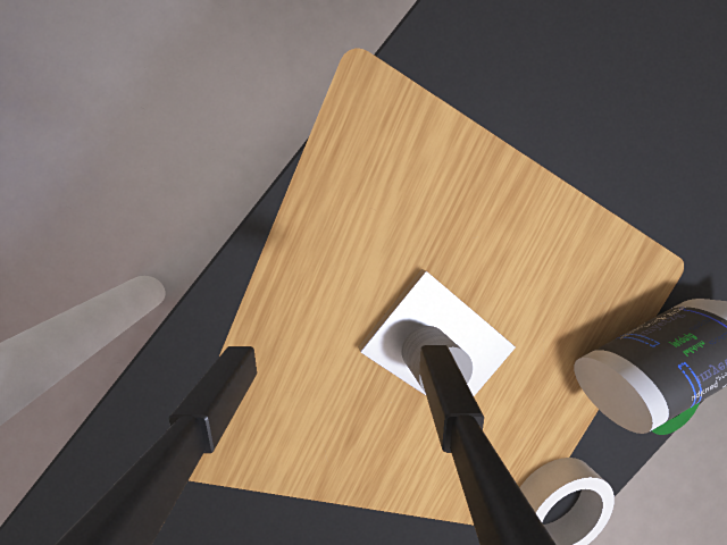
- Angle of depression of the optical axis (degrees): 72 degrees
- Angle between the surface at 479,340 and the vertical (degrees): 90 degrees
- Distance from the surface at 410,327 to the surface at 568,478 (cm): 23.9 centimetres
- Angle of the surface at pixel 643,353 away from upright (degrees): 14 degrees
